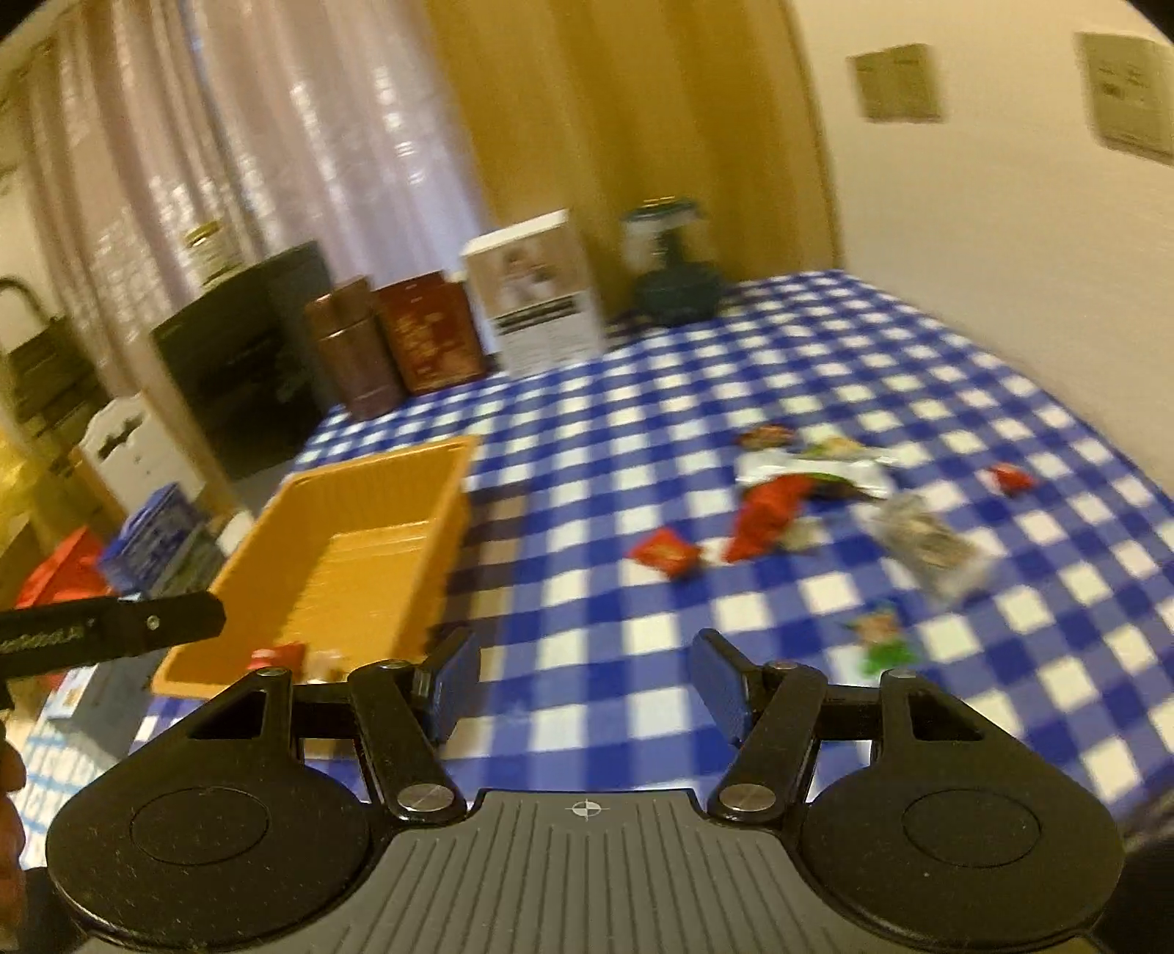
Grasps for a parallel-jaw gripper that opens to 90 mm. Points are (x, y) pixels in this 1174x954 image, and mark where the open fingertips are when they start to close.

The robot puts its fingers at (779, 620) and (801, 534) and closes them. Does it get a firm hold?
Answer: No

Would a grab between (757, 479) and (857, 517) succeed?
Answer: No

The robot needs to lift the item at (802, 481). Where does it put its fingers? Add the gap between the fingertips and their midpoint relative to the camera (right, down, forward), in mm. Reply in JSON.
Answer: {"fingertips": [[722, 509], [822, 556]], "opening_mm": 83, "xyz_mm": [119, 15, 338]}

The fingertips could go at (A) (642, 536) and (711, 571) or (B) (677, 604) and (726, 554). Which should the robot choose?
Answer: A

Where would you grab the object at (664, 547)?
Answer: [[641, 581], [693, 537]]

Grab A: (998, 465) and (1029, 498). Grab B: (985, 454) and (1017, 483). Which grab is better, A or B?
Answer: A

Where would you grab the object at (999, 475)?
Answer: [[986, 464], [1027, 504]]

